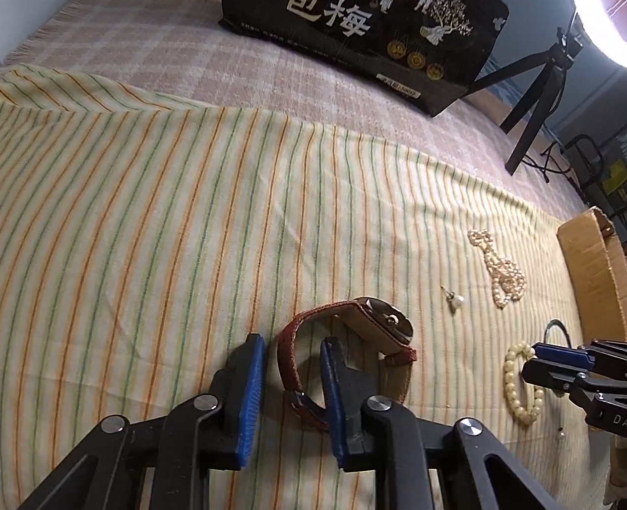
1. Find the distance between the surface at (x=308, y=371) and the camera. Reply in plain English.
The depth is 12.3 cm.
2. Which has more distance from the camera: the surface at (x=528, y=369) or the surface at (x=69, y=162)? Reply in plain English.
The surface at (x=528, y=369).
3. Which lies at the greater depth: the surface at (x=434, y=51) or the surface at (x=502, y=79)? Reply in plain English.
The surface at (x=502, y=79) is further.
4. Figure out whether the surface at (x=67, y=315) or the surface at (x=351, y=334) is nearer the camera. Reply in plain English.
That's the surface at (x=67, y=315).
5. dist the surface at (x=502, y=79) to the surface at (x=308, y=371)? Reply in plain English.
39.4 cm
6. Please estimate how far the surface at (x=69, y=162) lies from the surface at (x=434, y=51). Reply in plain English.
Estimated: 28.0 cm.
